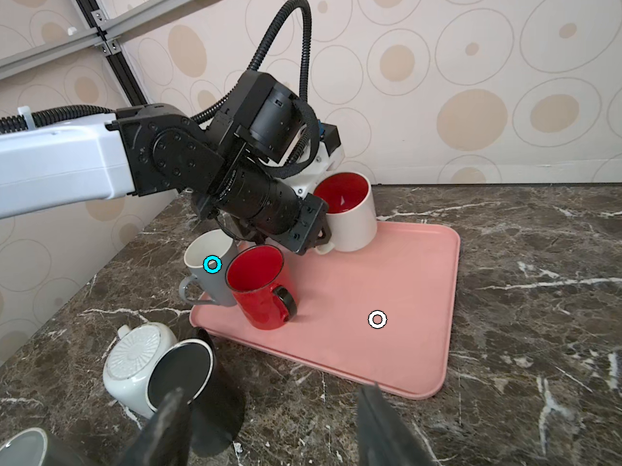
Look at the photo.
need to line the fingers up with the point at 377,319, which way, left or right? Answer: right
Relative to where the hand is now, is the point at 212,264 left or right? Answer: left
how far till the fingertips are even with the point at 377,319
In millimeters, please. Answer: about 271 mm
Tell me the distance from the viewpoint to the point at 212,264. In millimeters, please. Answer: about 469 mm
